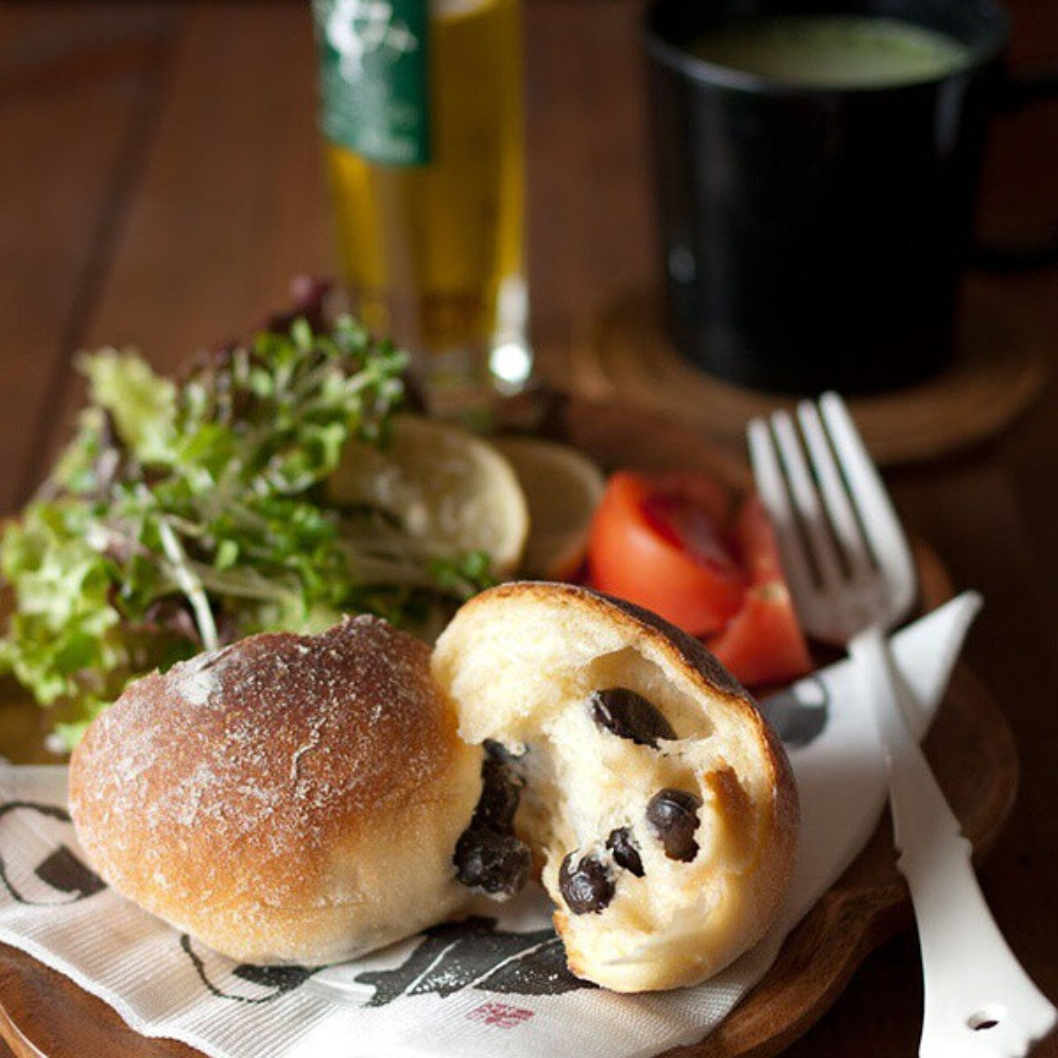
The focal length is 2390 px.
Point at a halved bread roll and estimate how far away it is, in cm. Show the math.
Position in the image: (626, 780)
Edge pixels: (510, 586), (732, 956)
Apparent size = sqrt((732 - 510)^2 + (956 - 586)^2) = 431 px
Real size ≈ 7.6 cm
Distance = focal length * real size / apparent size = 2390 * 7.6 / 431 = 42.1 cm
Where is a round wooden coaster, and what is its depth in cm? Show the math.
Position in the image: (884, 417)
Edge pixels: (570, 371), (1039, 392)
Apparent size = sqrt((1039 - 570)^2 + (392 - 371)^2) = 469 px
Real size ≈ 12.8 cm
Distance = focal length * real size / apparent size = 2390 * 12.8 / 469 = 65.2 cm
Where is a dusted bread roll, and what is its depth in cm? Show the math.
Position in the image: (283, 794)
Edge pixels: (71, 808), (480, 780)
Apparent size = sqrt((480 - 71)^2 + (808 - 780)^2) = 410 px
Real size ≈ 7.3 cm
Distance = focal length * real size / apparent size = 2390 * 7.3 / 410 = 42.6 cm
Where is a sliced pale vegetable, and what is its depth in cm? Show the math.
Position in the image: (439, 491)
Edge pixels: (346, 448), (528, 529)
Apparent size = sqrt((528 - 346)^2 + (529 - 448)^2) = 199 px
Real size ≈ 4.5 cm
Distance = focal length * real size / apparent size = 2390 * 4.5 / 199 = 54.0 cm
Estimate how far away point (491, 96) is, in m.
0.628
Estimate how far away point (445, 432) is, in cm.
55.5
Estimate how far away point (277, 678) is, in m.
0.429
